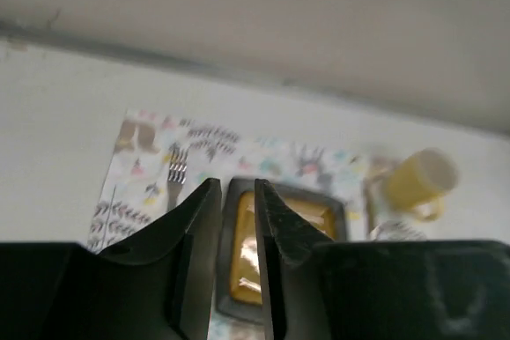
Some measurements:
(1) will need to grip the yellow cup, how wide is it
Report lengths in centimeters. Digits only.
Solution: 8.4
